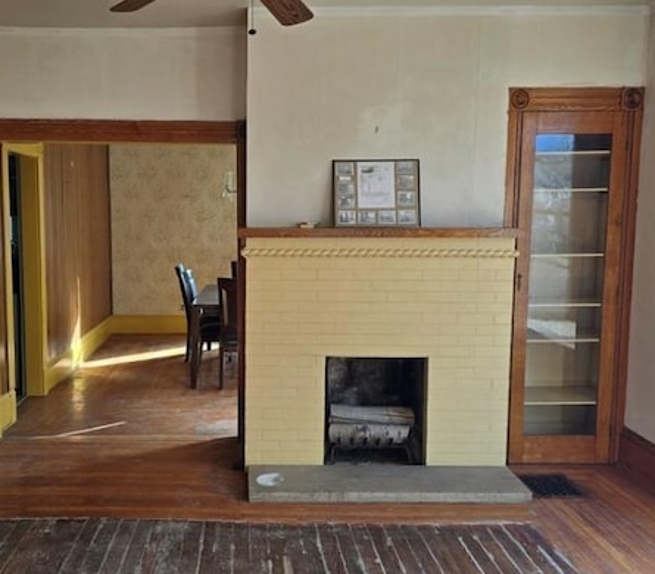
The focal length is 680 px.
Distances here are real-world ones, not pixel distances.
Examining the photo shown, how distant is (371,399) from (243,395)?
77 cm

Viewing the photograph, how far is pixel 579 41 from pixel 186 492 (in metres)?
3.27

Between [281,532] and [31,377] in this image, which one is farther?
[31,377]

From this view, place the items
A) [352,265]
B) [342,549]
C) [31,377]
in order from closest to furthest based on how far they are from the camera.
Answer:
[342,549], [352,265], [31,377]

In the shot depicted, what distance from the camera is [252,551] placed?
298cm

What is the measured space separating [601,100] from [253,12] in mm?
1995

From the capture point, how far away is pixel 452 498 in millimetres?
3468

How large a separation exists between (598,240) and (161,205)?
5.69 m

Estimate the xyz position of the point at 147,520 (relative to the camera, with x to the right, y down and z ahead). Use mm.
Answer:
(-858, 1116, 3257)

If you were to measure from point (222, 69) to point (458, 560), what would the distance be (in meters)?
3.02

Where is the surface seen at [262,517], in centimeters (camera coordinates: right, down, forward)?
(-31, 112, 330)

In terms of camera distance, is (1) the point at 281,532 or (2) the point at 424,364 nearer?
(1) the point at 281,532

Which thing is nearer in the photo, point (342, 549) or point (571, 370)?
point (342, 549)

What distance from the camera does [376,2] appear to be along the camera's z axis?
11.9 feet

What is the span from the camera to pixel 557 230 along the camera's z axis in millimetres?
3999

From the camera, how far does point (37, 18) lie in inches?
154

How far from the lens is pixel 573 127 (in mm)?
3872

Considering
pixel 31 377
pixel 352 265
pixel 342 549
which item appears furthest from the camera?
pixel 31 377

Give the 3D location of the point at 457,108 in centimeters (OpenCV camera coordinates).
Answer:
(73, -100, 382)

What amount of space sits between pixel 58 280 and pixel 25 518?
317cm

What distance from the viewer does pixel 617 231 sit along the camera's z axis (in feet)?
12.8

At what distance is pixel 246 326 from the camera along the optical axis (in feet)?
12.3

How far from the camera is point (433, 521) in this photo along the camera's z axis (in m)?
3.29
